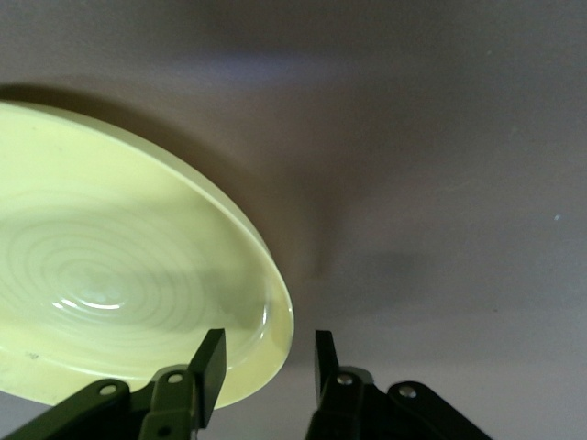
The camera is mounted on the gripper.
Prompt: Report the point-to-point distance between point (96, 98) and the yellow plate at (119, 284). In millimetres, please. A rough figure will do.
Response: 85 mm.

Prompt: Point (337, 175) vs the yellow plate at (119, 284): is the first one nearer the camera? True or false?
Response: True.

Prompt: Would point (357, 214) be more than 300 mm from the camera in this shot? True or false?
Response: False.

